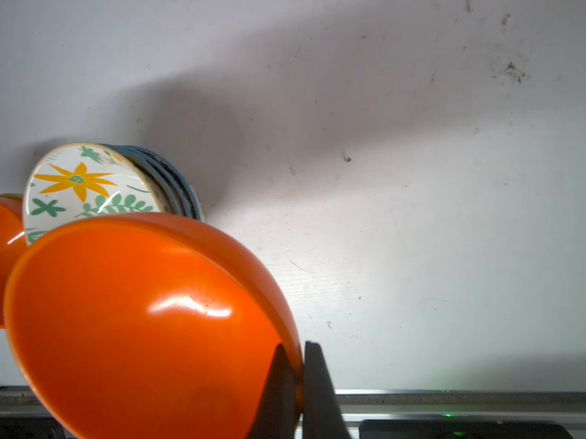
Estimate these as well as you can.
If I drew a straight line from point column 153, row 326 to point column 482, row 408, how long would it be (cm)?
31.9 cm
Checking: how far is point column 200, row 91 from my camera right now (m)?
0.238 m
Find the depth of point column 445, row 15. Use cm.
19.5 cm
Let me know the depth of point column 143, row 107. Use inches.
9.9 in
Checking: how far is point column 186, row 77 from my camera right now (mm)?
238 mm
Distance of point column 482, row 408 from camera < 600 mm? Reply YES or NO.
YES
